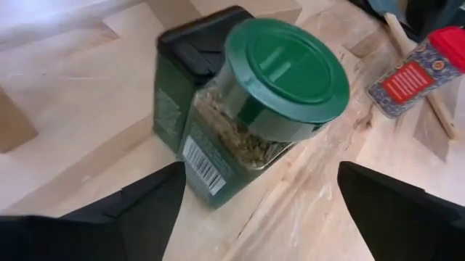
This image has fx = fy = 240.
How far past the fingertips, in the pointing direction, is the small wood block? Roughly 28 millimeters.
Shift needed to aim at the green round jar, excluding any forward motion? Right: 6 millimeters / up: 44 millimeters.
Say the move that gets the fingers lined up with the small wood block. Left: 134 millimeters / up: 11 millimeters.
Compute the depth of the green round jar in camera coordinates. Roughly 79 millimeters.
